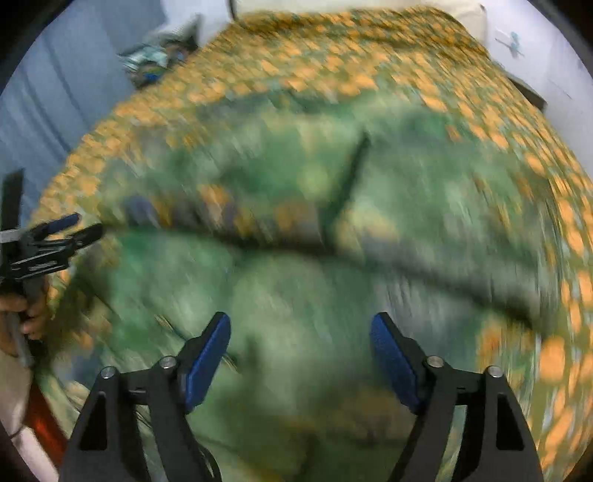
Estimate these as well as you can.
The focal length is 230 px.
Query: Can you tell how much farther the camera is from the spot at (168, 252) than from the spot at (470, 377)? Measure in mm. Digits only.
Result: 133
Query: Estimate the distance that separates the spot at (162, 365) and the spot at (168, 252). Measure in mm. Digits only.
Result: 149
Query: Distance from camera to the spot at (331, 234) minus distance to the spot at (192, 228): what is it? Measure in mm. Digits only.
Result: -34
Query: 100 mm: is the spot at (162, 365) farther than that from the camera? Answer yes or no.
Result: No.
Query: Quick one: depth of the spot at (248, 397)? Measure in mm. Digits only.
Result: 125
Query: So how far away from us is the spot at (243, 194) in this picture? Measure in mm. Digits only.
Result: 172
